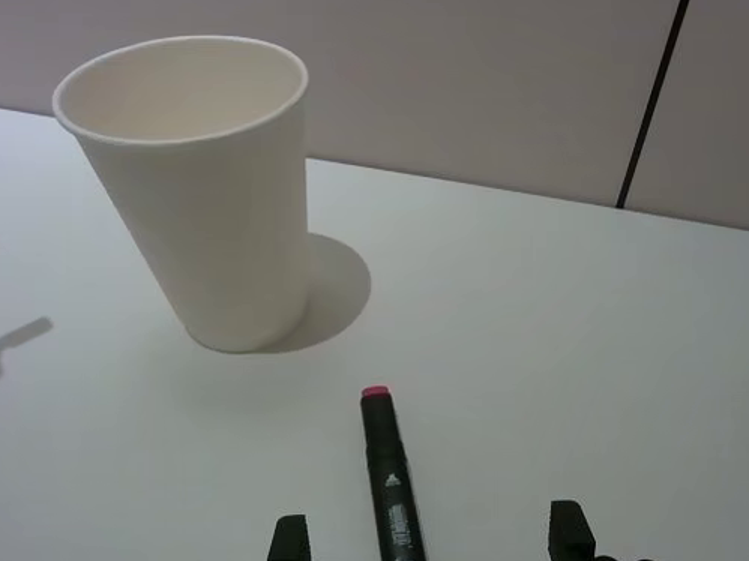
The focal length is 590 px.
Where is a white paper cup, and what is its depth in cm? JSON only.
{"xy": [206, 191], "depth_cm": 20.0}
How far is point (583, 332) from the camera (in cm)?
28.6
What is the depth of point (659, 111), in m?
0.305
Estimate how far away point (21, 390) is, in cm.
26.0
